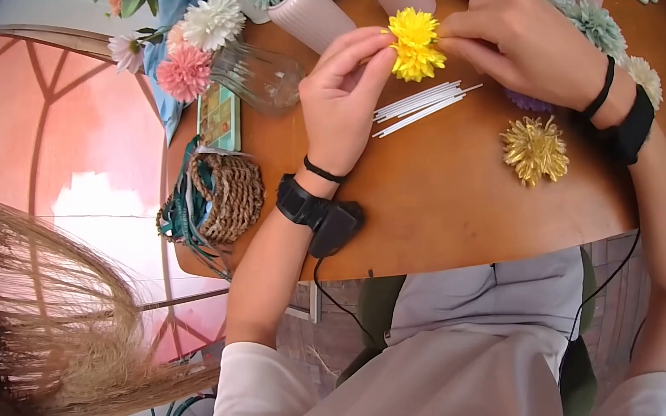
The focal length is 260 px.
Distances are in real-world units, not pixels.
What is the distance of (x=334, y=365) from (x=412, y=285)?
2.837 feet

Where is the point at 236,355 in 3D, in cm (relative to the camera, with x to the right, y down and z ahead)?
(-11.4, 17.1, 25.7)

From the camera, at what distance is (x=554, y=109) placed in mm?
171

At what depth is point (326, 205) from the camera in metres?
0.27

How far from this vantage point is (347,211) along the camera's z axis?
25.6 cm

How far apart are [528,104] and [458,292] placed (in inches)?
14.34

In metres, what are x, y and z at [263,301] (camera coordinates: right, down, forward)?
(-0.085, 0.114, 0.299)

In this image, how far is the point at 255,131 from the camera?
389mm

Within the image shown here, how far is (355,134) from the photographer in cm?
21.8

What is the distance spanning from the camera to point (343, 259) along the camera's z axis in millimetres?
295

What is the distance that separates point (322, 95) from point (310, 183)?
90 mm

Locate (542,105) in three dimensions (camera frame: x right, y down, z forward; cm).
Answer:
(18.1, -9.1, 16.0)

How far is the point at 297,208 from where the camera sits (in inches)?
10.24

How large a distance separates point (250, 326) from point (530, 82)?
1.249 ft

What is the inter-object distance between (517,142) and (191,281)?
1099 mm

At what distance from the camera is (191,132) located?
542mm

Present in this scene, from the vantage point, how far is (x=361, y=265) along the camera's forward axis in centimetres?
28.3

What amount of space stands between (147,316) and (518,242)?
0.93m
